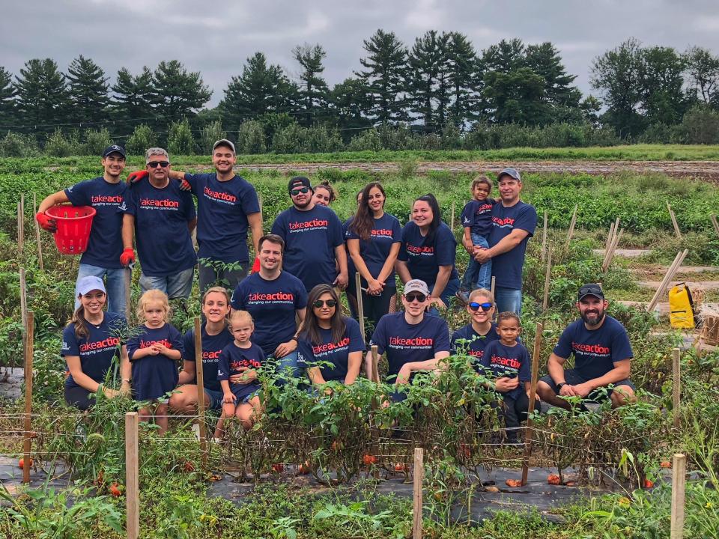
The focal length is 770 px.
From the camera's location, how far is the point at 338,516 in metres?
4.29

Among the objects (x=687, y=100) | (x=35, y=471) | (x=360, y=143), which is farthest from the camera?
(x=687, y=100)

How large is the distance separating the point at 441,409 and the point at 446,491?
488mm

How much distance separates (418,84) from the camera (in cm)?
4712

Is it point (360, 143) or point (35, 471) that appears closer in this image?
point (35, 471)

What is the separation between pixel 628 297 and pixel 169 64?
36.4m

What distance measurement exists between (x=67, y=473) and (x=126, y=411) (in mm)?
558

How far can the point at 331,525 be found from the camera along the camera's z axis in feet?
14.0

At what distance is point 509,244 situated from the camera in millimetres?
6918

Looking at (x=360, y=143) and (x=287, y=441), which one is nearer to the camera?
(x=287, y=441)

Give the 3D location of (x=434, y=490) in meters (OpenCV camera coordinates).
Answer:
(0.44, 1.29, 4.48)

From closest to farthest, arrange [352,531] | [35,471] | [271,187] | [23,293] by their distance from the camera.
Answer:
[352,531] → [35,471] → [23,293] → [271,187]

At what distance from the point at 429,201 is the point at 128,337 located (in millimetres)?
2822

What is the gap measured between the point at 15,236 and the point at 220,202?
7.72 metres

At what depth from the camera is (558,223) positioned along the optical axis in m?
16.5

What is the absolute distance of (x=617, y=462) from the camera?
4.67 m

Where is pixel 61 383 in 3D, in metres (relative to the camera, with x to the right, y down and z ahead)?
(-2.45, 0.94, 6.29)

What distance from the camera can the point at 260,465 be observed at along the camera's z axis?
190 inches

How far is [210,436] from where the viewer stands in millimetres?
4988

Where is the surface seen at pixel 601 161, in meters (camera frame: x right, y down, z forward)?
(9.45, -4.23, 30.00)

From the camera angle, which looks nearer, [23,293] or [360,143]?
[23,293]

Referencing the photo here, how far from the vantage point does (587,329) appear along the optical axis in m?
5.83

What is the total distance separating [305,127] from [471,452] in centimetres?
3839
